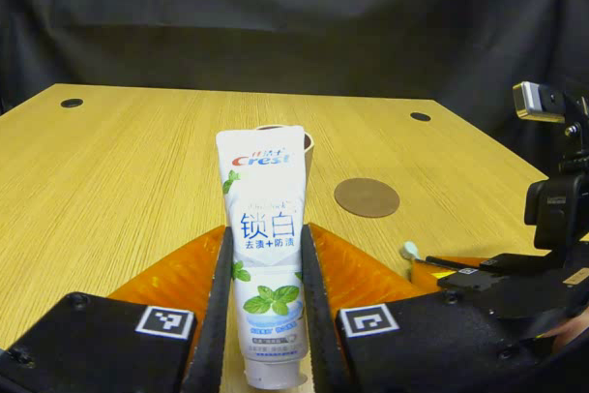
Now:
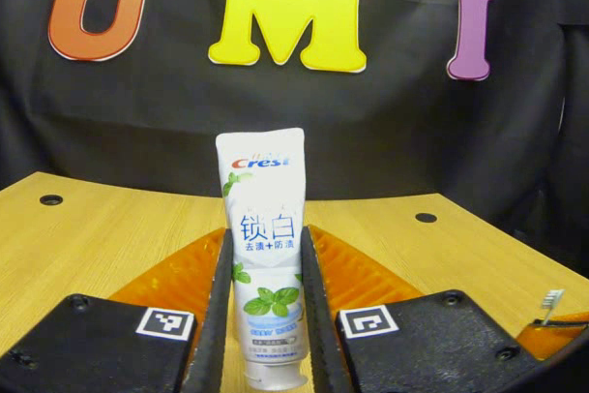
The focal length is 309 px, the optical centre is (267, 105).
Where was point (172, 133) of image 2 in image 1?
[187, 29]
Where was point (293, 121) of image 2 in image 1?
[295, 17]
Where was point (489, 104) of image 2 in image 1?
[482, 15]
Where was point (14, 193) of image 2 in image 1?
[31, 106]
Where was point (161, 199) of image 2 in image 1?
[176, 93]
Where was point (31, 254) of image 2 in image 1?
[57, 141]
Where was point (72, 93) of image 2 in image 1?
[90, 5]
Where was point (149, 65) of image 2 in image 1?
out of view
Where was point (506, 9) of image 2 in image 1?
out of view
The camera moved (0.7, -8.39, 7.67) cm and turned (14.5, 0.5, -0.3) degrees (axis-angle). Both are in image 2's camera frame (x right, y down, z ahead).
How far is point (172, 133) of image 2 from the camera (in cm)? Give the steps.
Match in image 1: (187, 29)
Lens distortion: too large to triangulate
Depth by eye ≈ 64.4 cm
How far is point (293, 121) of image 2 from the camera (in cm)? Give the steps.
Match in image 1: (295, 17)
Lens distortion: too large to triangulate
Depth by eye ≈ 66.0 cm
